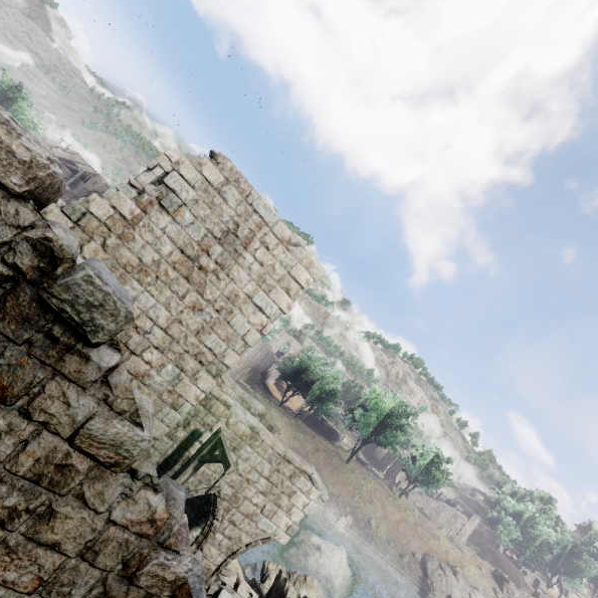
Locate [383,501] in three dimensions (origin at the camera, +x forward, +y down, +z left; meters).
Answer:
(42.29, 26.71, -11.07)

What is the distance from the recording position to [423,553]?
131ft

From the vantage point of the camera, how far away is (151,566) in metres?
3.65

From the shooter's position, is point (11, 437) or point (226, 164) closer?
point (11, 437)

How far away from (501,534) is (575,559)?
48.8ft

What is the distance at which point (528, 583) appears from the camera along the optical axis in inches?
2536

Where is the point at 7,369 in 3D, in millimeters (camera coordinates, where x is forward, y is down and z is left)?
(2780, 626, 2583)

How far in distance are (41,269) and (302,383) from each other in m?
50.1

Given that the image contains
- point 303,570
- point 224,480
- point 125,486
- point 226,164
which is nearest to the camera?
point 125,486

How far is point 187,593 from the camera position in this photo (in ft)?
13.1

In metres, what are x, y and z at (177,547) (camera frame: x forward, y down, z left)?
(3.82, 3.01, 1.48)

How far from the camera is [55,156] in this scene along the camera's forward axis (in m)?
50.6

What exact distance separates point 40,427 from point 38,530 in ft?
3.63

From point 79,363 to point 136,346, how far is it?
4.96 metres

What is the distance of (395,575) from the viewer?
3441 centimetres

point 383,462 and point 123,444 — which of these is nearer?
point 123,444

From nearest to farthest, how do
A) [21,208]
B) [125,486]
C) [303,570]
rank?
[21,208] → [125,486] → [303,570]

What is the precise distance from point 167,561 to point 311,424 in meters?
55.3

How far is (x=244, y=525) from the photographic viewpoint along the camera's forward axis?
10089 millimetres

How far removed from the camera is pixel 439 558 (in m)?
40.3

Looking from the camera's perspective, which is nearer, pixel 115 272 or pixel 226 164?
pixel 115 272

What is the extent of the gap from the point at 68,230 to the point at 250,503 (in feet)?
32.8

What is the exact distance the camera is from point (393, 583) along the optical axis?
3303 cm
